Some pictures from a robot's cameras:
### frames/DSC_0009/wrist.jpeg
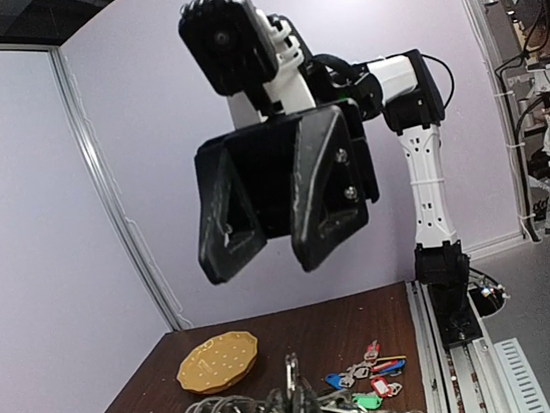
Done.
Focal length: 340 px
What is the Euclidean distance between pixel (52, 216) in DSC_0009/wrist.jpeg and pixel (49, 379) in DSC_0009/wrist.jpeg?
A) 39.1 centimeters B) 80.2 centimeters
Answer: A) 39.1 centimeters
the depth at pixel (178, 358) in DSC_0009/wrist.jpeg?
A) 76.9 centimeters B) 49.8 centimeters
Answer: A) 76.9 centimeters
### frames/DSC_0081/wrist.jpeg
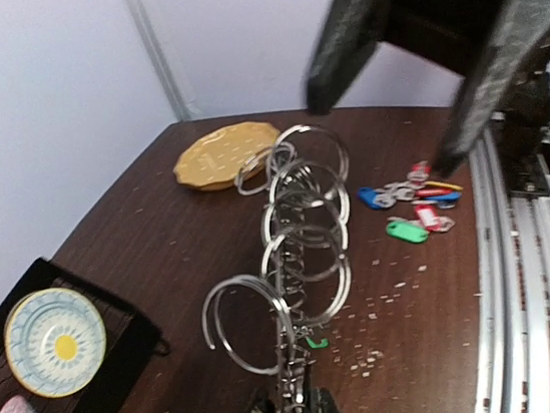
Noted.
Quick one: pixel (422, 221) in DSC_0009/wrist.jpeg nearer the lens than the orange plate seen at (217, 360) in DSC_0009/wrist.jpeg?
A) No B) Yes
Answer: B) Yes
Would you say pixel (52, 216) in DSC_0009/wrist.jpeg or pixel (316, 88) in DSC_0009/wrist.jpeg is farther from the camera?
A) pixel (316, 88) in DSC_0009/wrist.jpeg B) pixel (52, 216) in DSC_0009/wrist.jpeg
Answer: B) pixel (52, 216) in DSC_0009/wrist.jpeg
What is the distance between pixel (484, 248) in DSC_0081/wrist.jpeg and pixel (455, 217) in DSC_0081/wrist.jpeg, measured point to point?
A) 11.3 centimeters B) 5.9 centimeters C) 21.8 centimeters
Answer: B) 5.9 centimeters
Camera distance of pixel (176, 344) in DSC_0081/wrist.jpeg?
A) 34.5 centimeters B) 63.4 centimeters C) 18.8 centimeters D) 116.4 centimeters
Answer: A) 34.5 centimeters
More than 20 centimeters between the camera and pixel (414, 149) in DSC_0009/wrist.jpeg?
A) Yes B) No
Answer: A) Yes
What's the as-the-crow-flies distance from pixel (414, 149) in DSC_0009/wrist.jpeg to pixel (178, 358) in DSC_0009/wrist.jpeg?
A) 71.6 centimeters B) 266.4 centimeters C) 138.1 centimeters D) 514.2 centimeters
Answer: A) 71.6 centimeters
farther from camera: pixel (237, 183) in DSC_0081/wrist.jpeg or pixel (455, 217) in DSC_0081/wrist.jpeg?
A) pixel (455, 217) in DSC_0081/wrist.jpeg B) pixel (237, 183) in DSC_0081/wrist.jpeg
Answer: B) pixel (237, 183) in DSC_0081/wrist.jpeg
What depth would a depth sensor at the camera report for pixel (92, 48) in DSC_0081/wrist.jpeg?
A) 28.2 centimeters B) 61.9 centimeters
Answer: B) 61.9 centimeters
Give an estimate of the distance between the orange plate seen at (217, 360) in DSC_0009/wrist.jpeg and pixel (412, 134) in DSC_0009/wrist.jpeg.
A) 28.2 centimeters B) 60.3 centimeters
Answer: B) 60.3 centimeters
